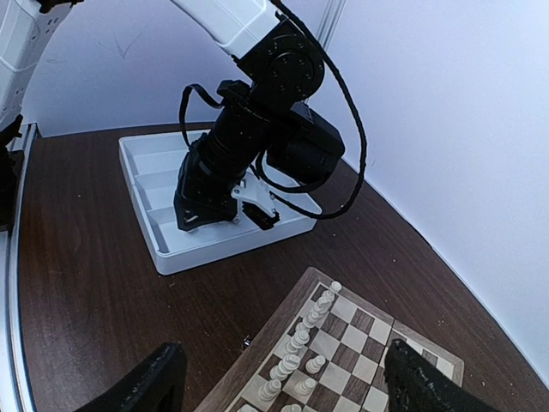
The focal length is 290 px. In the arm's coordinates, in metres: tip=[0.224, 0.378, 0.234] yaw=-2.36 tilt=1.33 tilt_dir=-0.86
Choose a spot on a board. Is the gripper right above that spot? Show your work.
Board: at (353, 336)
Going straight down, the gripper lands: below the image
Error right in the image ≈ 0.151 m
Error up in the image ≈ 0.117 m
Image right, in the arm's axes = (cos(yaw), sin(yaw)) = (cos(-2.36), sin(-2.36)) = (-0.710, -0.704)
Image up, in the arm's axes = (-sin(yaw), cos(yaw)) = (0.704, -0.710)
Move = error right · image right + error up · image up = 0.151 · (-0.710, -0.704) + 0.117 · (0.704, -0.710) = (-0.025, -0.189) m
New position = tip + move = (0.224, 0.378) + (-0.025, -0.189) = (0.199, 0.189) m
Length of the move = √((-0.025)² + (-0.189)²) = 0.191 m
Lined up (within 0.02 m)? 0.191 ≥ 0.02, so no
